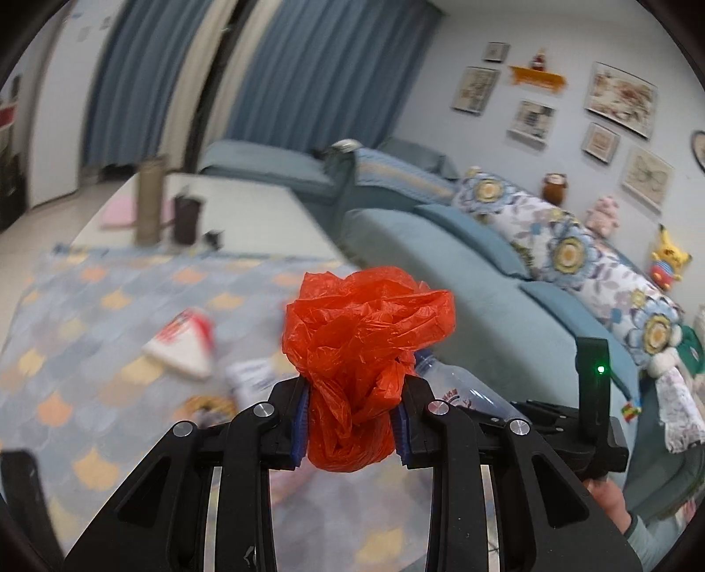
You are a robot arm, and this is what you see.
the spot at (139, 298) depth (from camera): 0.33 m
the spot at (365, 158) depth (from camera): 1.17 m
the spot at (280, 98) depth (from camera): 1.75 m
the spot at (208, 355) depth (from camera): 0.31 m
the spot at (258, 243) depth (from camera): 0.62 m
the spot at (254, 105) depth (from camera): 1.71 m
